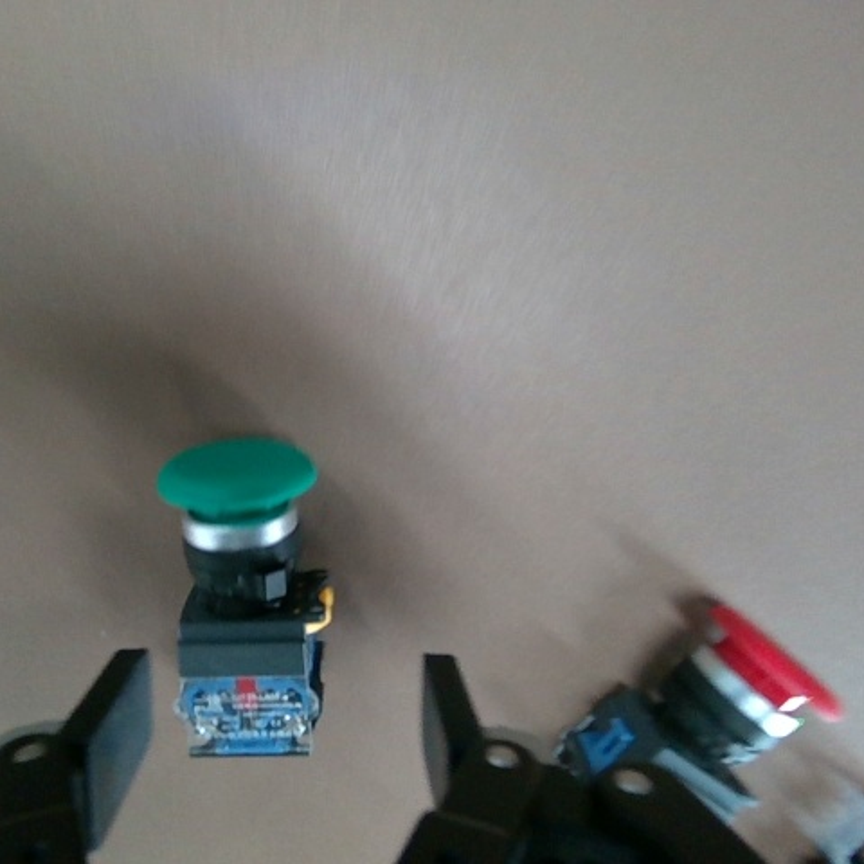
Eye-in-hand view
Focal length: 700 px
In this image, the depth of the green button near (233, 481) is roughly 17 cm.
